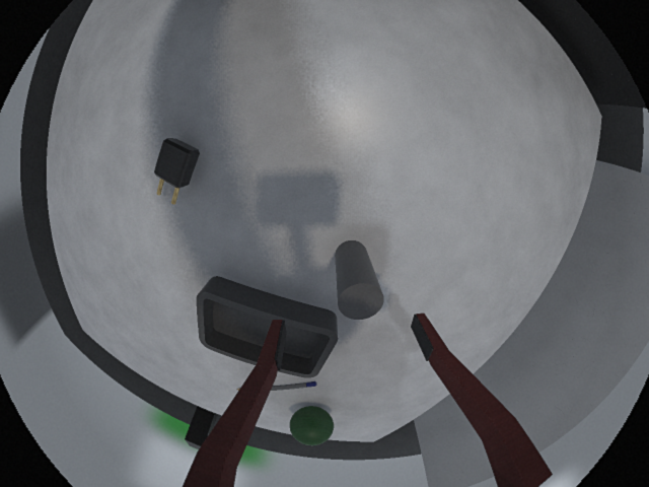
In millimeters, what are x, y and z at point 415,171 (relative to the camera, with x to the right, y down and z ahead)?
(69, -54, 149)

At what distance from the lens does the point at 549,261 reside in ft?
0.58

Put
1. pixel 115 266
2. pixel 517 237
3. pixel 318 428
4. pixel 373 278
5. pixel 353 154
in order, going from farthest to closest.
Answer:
1. pixel 318 428
2. pixel 115 266
3. pixel 517 237
4. pixel 353 154
5. pixel 373 278

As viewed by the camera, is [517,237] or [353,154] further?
[517,237]

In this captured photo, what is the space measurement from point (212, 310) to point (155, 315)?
0.11 m

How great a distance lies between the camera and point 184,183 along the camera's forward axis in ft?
0.46

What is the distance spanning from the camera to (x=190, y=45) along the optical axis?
0.10 m

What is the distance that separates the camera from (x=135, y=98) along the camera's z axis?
11.7cm

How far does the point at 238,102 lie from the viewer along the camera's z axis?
0.13 metres

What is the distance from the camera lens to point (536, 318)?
0.931ft

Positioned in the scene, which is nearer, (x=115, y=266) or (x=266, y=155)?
(x=266, y=155)

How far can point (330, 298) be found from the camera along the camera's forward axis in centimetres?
19.4

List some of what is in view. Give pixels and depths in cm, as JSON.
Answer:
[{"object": "ball", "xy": [311, 425], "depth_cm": 23.2}, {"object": "cylinder", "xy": [356, 282], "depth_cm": 11.6}, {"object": "plug", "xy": [175, 164], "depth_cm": 13.0}, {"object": "pencil", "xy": [292, 386], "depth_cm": 25.0}, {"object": "tray", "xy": [251, 330], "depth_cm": 20.9}]

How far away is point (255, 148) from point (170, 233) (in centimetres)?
11.6

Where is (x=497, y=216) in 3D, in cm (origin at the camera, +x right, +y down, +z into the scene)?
(16.3, -2.5, 15.9)

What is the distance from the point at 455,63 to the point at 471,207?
0.412 feet

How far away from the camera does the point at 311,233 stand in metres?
0.17

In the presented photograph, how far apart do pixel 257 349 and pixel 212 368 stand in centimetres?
11.8
